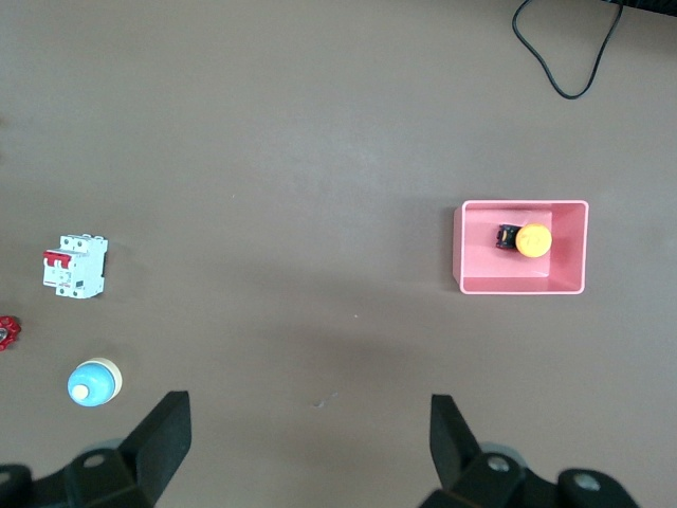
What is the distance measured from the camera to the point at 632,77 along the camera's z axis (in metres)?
0.514

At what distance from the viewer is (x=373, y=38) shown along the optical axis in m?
0.521

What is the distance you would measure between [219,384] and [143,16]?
1.643 feet

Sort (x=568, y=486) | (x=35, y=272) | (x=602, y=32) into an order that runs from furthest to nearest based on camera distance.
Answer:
(x=35, y=272)
(x=602, y=32)
(x=568, y=486)

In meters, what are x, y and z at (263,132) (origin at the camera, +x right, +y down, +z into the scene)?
(-0.101, -0.161, 0.536)

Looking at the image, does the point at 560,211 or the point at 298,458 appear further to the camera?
the point at 298,458

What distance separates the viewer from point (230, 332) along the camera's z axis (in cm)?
56.3

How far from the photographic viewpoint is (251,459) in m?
0.579

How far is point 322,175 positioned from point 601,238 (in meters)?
0.377

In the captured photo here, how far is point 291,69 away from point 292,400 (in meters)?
0.445

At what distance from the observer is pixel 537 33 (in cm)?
51.3

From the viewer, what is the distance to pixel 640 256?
53.5cm

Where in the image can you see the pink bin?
[464,248]

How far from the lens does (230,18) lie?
0.524m

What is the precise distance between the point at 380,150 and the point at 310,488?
48.1 centimetres

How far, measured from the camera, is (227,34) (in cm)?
52.6

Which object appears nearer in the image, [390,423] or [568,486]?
[568,486]

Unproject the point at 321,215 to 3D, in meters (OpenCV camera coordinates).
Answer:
(-0.027, -0.053, 0.544)
